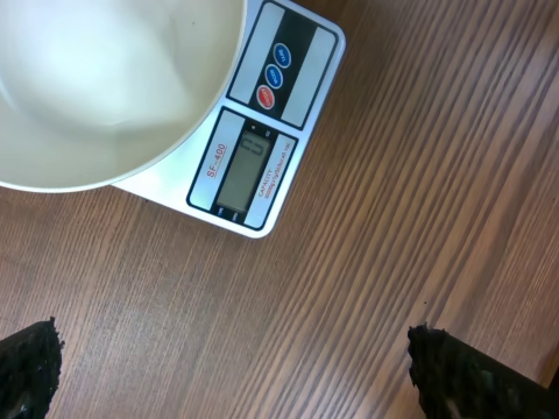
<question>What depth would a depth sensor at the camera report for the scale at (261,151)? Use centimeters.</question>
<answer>25.2</answer>
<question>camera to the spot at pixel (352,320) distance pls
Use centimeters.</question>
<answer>29.3</answer>
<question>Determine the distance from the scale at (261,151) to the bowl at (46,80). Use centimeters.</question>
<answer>14.1</answer>
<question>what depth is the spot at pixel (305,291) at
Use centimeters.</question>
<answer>28.5</answer>
